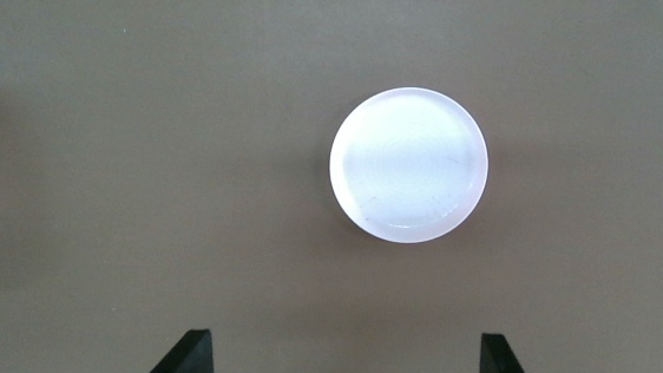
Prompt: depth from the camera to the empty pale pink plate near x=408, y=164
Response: 54.5 centimetres

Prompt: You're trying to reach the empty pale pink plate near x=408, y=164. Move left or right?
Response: Right

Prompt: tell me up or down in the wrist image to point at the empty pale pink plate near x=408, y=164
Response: Up

